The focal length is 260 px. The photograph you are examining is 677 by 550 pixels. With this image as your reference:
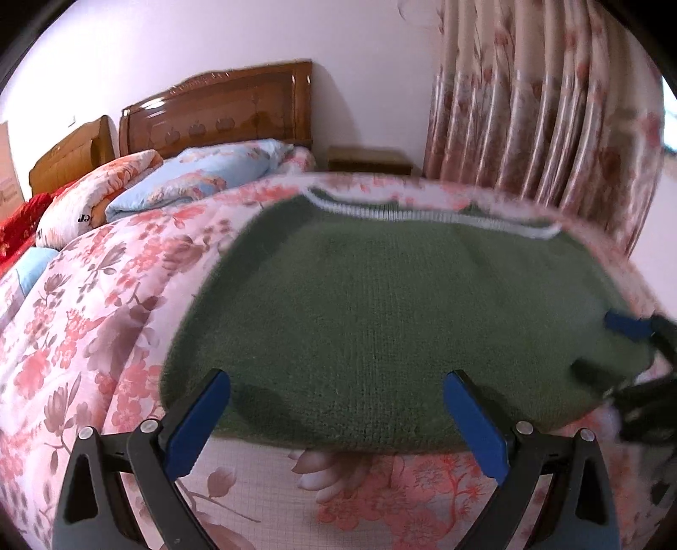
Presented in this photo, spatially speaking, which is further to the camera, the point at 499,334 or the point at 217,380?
the point at 499,334

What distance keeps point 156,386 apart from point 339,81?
68.39 inches

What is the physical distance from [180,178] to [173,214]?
0.536 metres

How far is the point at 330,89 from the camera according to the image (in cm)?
123.6

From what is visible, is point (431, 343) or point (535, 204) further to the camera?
point (535, 204)

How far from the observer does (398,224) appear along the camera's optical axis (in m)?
0.235

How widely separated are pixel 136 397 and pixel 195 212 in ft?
0.856

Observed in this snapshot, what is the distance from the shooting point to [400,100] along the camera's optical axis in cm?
125.9

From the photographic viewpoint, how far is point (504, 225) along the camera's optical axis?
250 millimetres

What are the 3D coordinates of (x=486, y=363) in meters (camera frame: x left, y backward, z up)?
(-0.087, -0.128, -0.040)

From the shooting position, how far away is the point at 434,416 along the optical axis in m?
0.109

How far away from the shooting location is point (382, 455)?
0.116m

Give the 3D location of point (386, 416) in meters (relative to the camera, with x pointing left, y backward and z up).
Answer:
(-0.024, -0.111, -0.057)

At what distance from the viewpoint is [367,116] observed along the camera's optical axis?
1.360 metres

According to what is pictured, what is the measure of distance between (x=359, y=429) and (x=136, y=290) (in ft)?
0.753

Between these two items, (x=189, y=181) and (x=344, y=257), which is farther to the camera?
(x=189, y=181)

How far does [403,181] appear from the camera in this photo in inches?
15.84

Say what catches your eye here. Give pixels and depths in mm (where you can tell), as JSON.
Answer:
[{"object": "flowery quilt", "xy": [85, 322]}, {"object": "green sweater", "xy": [381, 322], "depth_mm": 150}, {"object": "wooden headboard", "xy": [220, 110], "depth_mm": 1210}]
